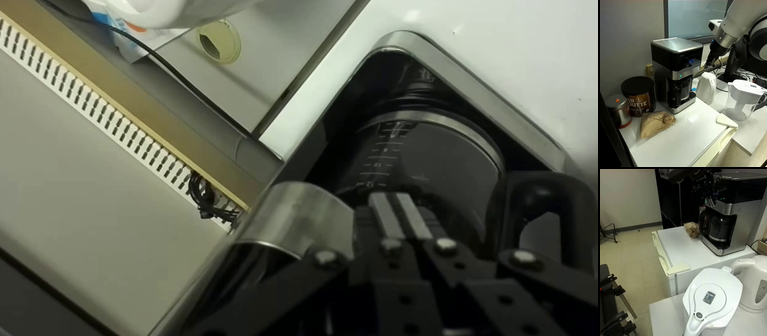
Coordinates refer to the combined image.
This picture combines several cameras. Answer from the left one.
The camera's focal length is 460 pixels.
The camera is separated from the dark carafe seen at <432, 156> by 32.2 cm.
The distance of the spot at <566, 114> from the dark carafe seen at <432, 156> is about 14.2 cm.
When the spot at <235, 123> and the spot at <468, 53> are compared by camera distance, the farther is the spot at <235, 123>.
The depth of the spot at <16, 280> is 49.6 cm.
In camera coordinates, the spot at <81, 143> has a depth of 63.4 cm.
